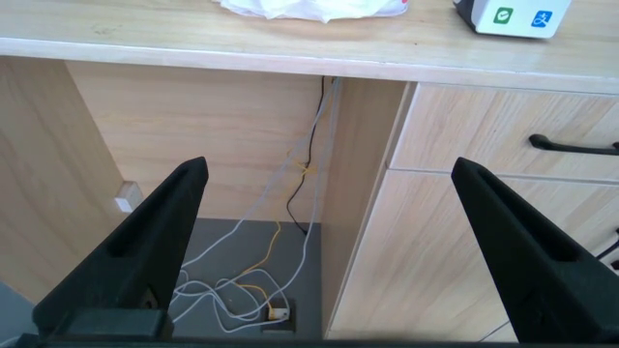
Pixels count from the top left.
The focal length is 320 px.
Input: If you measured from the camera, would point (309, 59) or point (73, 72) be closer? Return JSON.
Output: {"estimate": "point (309, 59)"}
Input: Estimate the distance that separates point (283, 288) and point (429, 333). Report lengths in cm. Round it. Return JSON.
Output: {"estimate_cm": 49}
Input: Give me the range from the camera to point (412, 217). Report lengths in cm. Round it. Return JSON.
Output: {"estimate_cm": 52}
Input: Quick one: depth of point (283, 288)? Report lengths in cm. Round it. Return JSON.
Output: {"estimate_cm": 113}
